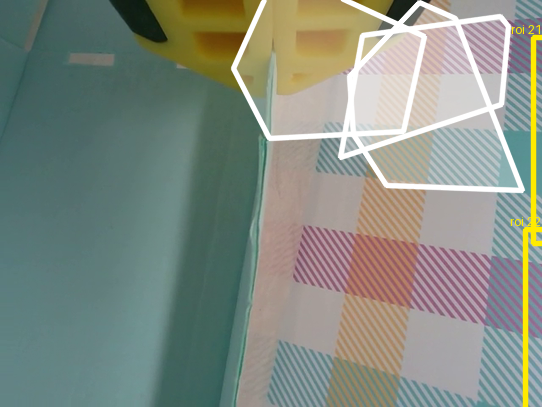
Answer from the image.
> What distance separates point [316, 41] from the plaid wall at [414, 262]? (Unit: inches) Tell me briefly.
They're about 17 in apart.
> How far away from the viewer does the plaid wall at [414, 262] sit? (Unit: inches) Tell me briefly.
18 in.
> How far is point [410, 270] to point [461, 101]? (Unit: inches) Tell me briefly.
Around 10 in.
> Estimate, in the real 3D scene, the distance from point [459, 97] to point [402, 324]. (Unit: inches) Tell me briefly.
Roughly 13 in in a straight line.
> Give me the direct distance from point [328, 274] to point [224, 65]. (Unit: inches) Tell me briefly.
That's roughly 18 in.
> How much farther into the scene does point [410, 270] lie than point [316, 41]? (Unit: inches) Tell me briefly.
By about 15 in.
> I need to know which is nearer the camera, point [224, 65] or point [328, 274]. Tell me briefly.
I'd say point [224, 65].
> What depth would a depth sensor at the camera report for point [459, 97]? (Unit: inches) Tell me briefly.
I'd say 19 in.
